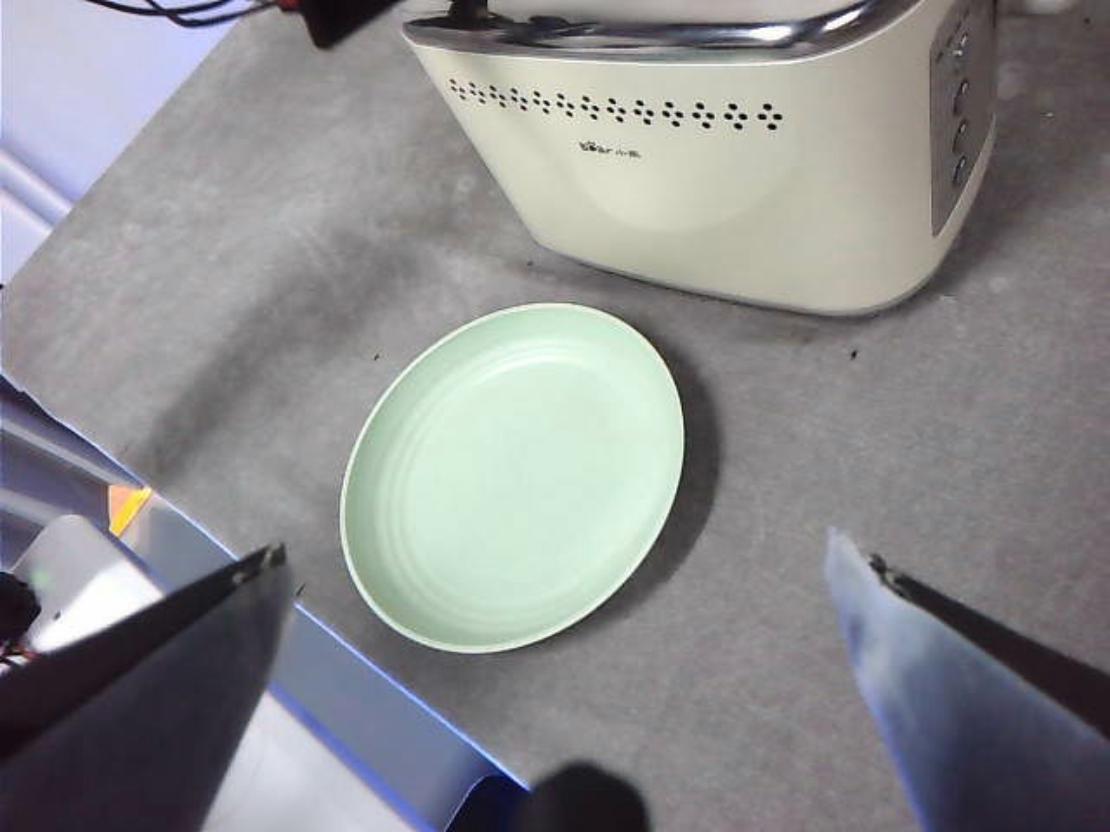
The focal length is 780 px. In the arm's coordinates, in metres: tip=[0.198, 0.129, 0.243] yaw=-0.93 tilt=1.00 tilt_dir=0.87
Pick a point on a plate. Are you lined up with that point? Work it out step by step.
Plate: at (373, 435)
Going straight down, the gripper lands at: (756, 782)
Gap right in the image ≈ -0.193 m
Gap up in the image ≈ 0.188 m
Image right, in the arm's axes = (cos(yaw), sin(yaw)) = (cos(-0.93), sin(-0.93)) = (0.598, -0.802)
Image up, in the arm's axes = (-sin(yaw), cos(yaw)) = (0.802, 0.598)
Move = gap right × image right + gap up × image up = -0.193 × (0.598, -0.802) + 0.188 × (0.802, 0.598) = (0.035, 0.267) m
New position = tip + move = (0.198, 0.129) + (0.035, 0.267) = (0.233, 0.396) m
Length of the move = √(0.035² + 0.267²) = 0.269 m
Lined up (within 0.02 m)? 0.269 ≥ 0.02, so no
